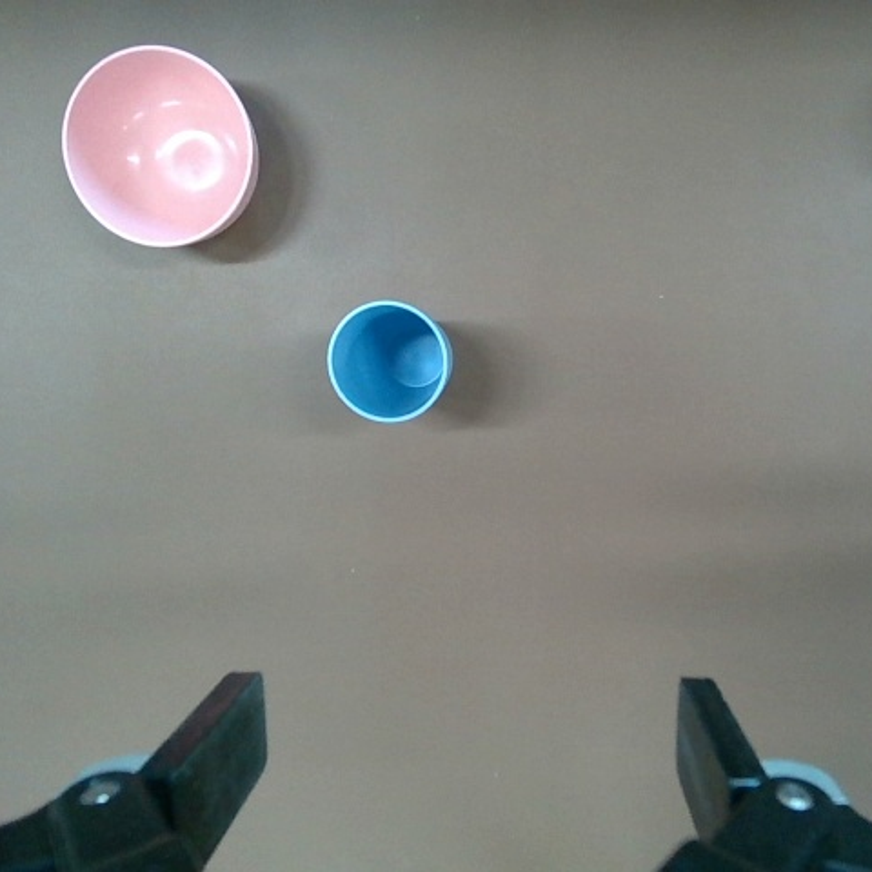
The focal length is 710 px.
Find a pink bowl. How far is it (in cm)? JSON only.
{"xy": [158, 131], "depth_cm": 52.4}
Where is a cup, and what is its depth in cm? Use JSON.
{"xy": [387, 355], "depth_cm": 55.5}
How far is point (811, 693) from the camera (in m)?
0.598
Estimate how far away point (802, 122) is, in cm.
52.9
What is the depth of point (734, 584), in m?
0.585
